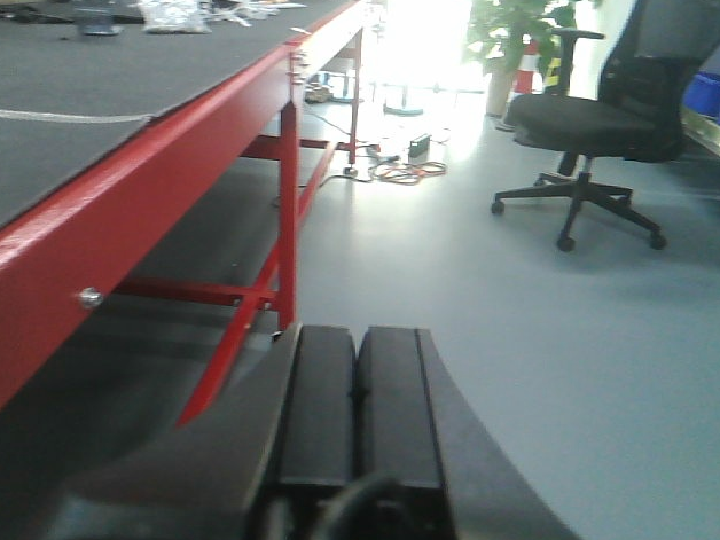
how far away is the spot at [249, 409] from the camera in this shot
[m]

About 0.09 m.

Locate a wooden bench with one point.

Wooden bench not visible.

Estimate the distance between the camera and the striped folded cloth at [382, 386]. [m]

No striped folded cloth in this image.

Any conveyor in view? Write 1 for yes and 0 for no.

1

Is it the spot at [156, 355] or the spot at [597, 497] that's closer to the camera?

The spot at [597, 497].

